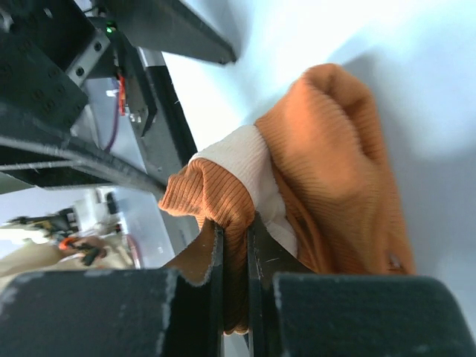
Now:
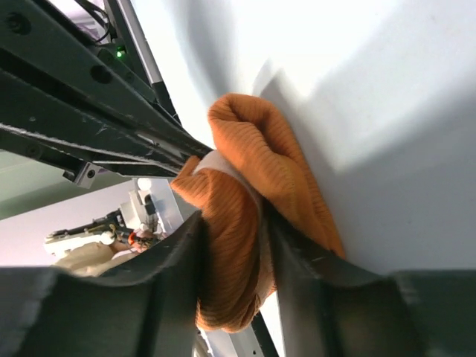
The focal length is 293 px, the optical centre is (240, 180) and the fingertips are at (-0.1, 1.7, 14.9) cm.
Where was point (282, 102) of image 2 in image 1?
[374, 87]
